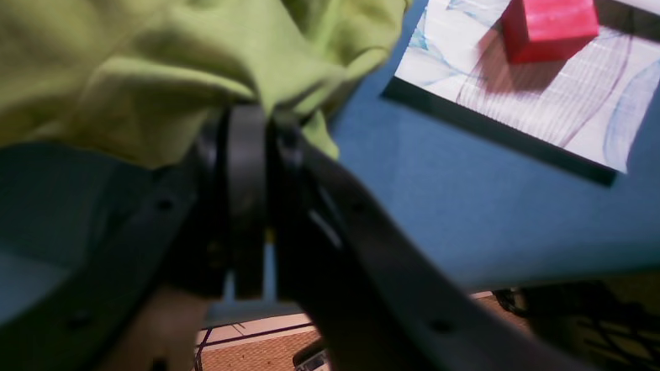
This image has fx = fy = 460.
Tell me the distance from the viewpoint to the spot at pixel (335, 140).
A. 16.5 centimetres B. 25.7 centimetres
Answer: B.
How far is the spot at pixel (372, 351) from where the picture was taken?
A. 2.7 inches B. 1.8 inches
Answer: A.
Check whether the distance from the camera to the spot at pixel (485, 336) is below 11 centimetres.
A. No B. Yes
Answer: B.
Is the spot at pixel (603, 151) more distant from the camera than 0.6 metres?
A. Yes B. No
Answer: B.
